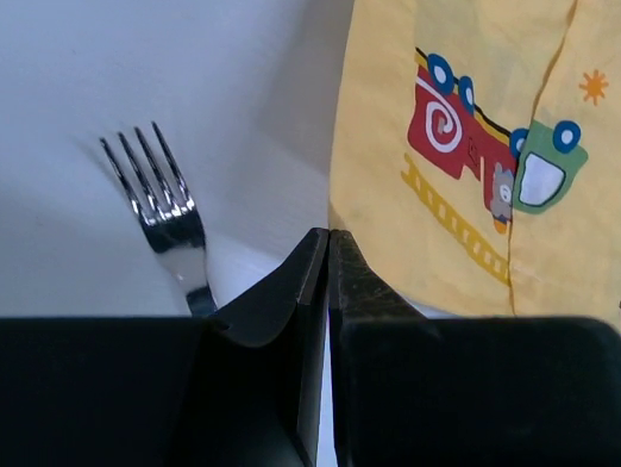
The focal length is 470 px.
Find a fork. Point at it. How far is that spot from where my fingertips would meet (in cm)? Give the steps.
Where the fingertips would meet: pixel (327, 238), depth ≈ 14.9 cm
Fork: pixel (169, 219), depth ≈ 20.1 cm
Ahead = object depth - fingertip depth = 20.1 - 14.9 = 5.2 cm
Right of the fingertips ≈ -7.1 cm
Down from the fingertips ≈ -0.2 cm
Straight-line distance = √(ahead² + right² + down²) = √(5.2² + (-7.1)² + (-0.2)²) = 8.8 cm
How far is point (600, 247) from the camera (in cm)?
27.0
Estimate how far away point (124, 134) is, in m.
0.192
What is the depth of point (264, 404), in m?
0.056
